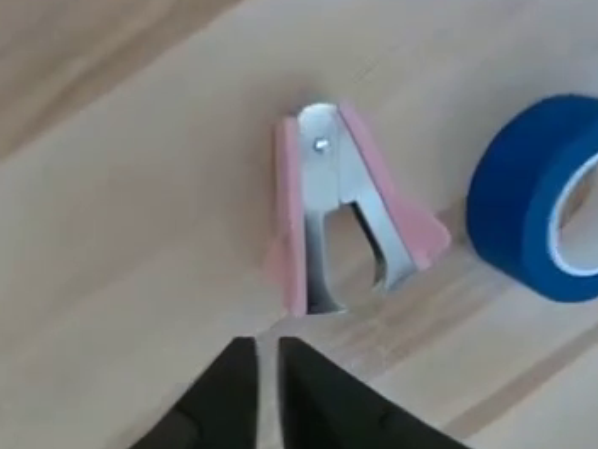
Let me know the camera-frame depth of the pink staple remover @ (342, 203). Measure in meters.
Around 0.157 m

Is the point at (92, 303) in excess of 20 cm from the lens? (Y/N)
N

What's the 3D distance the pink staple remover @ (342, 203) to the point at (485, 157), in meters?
Around 0.056 m

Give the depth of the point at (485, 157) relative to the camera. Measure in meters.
Around 0.184 m

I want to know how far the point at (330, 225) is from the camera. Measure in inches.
Around 6.8 in

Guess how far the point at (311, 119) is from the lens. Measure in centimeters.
Around 15.0 cm

